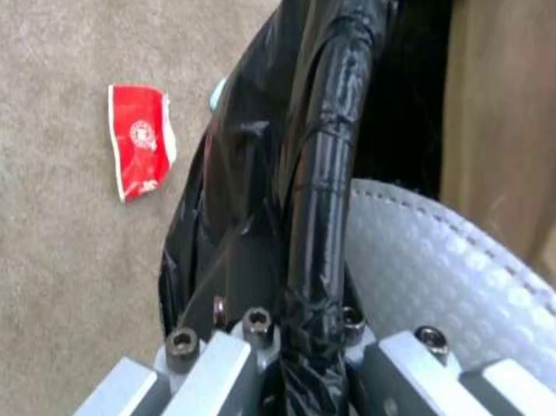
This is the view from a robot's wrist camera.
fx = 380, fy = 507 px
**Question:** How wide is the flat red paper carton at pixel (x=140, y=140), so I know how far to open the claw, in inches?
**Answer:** 4.0

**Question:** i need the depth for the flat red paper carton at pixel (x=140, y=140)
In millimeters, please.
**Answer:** 634

